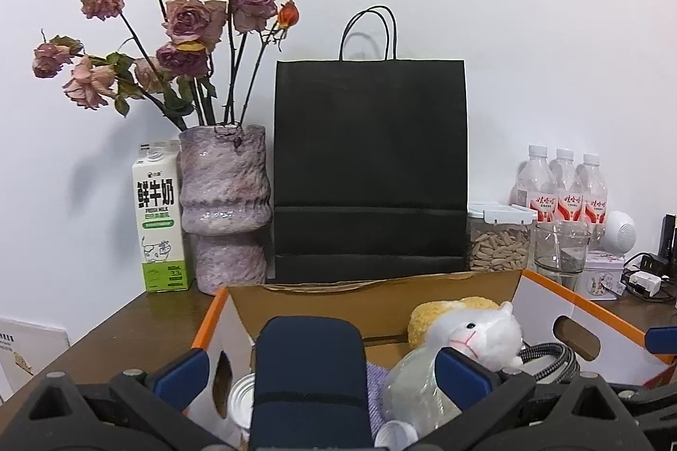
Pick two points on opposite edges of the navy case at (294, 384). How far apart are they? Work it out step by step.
Physical size ~ 7.0 cm
Edges: (253, 387), (367, 379)
Size in the image = sqrt((367 - 253)**2 + (387 - 379)**2) = 114 px
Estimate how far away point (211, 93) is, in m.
0.393
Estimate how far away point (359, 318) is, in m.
0.348
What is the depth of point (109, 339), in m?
0.363
